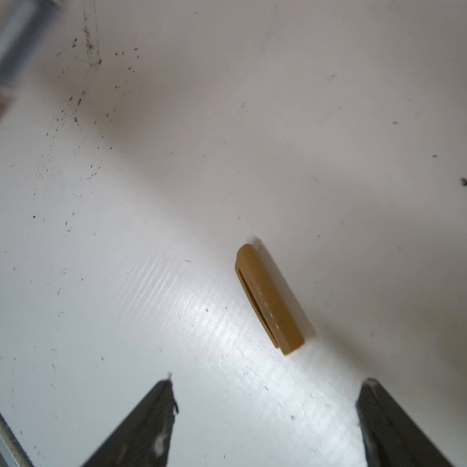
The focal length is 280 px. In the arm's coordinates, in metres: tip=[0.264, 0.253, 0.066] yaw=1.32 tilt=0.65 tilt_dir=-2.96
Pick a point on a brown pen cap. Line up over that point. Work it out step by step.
Brown pen cap: pixel (265, 299)
Going straight down, the gripper lands at: (297, 353)
Error right in the image ≈ -0.014 m
Error up in the image ≈ 0.026 m
Image right, in the arm's axes = (cos(yaw), sin(yaw)) = (cos(1.32), sin(1.32)) = (0.248, 0.969)
Image up, in the arm's axes = (-sin(yaw), cos(yaw)) = (-0.969, 0.248)
Move = error right × image right + error up × image up = -0.014 × (0.248, 0.969) + 0.026 × (-0.969, 0.248) = (-0.029, -0.007) m
Goal = tip + move = (0.264, 0.253) + (-0.029, -0.007) = (0.235, 0.246) m
Distance to move = √((-0.029)² + (-0.007)²) = 0.030 m
Lined up already (within 0.02 m)? 0.030 ≥ 0.02, so no
